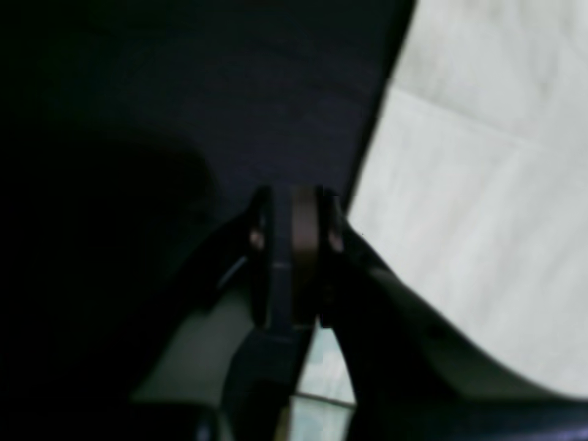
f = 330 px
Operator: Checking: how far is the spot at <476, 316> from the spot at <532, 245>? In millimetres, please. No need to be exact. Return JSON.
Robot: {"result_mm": 44}
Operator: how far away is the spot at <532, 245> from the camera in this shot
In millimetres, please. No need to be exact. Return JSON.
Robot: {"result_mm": 161}
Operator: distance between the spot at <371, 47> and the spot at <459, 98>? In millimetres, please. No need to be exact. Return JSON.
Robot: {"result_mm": 47}
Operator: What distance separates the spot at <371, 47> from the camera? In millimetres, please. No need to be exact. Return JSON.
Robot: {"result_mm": 155}
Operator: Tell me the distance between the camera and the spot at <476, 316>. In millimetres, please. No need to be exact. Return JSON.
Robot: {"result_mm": 168}
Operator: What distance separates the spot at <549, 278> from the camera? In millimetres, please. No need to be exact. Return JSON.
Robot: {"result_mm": 162}
